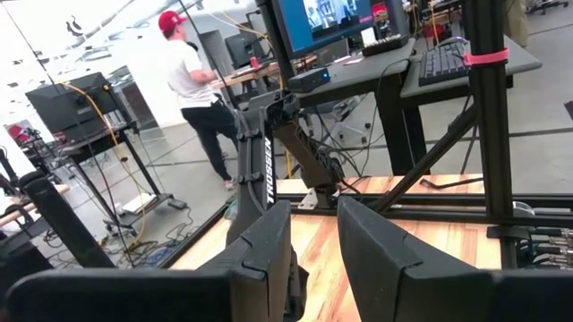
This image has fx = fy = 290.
From where this photo was taken, how far away is the spot at pixel column 517, row 117 in centimetres? Answer: 237 cm
Is the spot at pixel column 553, row 97 less than 100 cm from the camera? Answer: No
Assess if the spot at pixel column 452, row 105 is at a larger distance from the camera than the spot at pixel column 196, row 255. Answer: Yes
How far does the camera sit from the spot at pixel column 336, row 182 in centimetres? Answer: 73 cm
